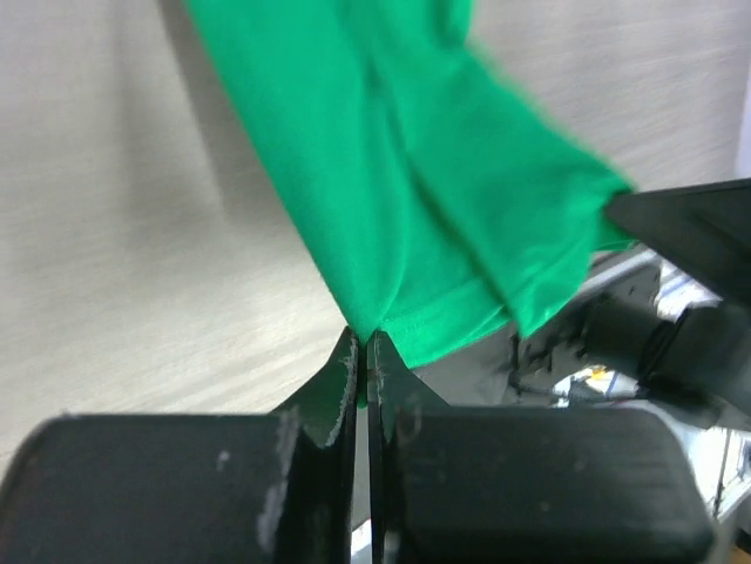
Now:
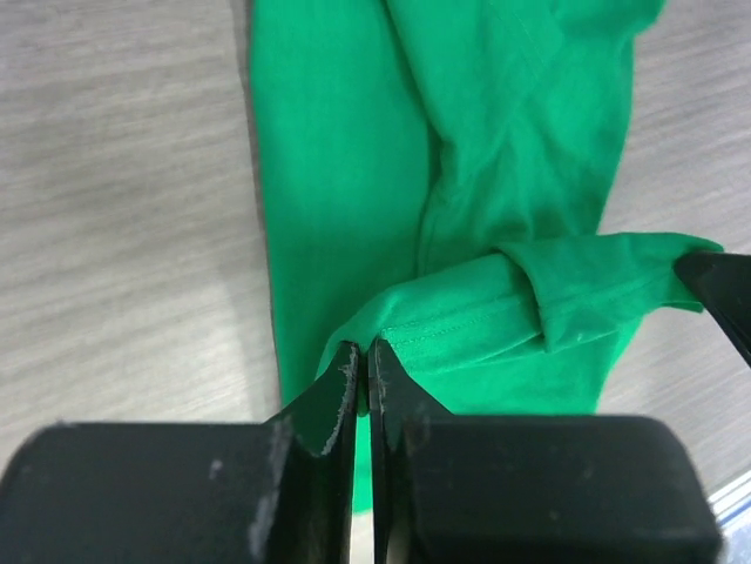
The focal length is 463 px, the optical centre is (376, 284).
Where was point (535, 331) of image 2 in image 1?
moved
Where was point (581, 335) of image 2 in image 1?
moved
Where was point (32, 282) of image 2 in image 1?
out of view
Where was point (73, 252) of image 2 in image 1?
out of view
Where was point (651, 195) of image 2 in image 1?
out of view
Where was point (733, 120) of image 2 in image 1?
out of view
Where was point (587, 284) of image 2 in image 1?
moved
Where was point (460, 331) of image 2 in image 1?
moved
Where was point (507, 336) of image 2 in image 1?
moved
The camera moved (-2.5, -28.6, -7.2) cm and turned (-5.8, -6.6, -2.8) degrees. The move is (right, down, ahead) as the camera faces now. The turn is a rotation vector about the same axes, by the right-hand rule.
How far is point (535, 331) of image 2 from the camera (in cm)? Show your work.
Match in image 1: it moved, so can't triangulate
Estimated depth ≈ 19.2 cm
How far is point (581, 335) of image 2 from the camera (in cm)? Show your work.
Match in image 1: it moved, so can't triangulate
Estimated depth ≈ 19.7 cm
